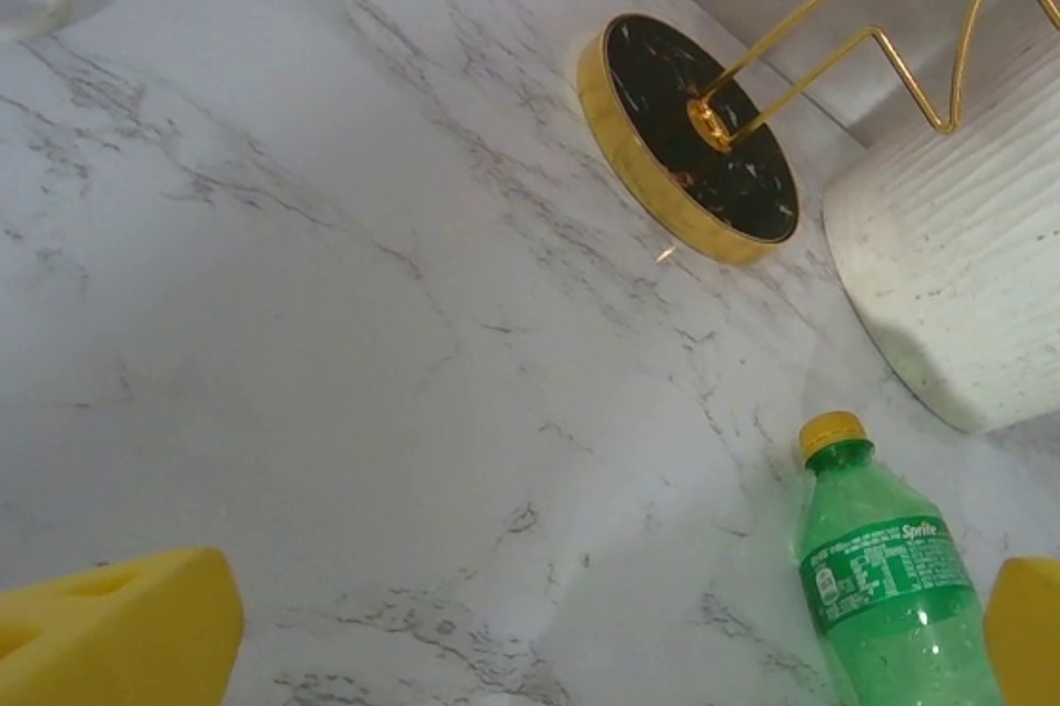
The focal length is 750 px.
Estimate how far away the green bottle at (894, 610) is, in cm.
29.1
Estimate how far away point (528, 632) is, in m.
0.22
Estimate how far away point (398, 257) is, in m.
0.26
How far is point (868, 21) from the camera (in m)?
0.57
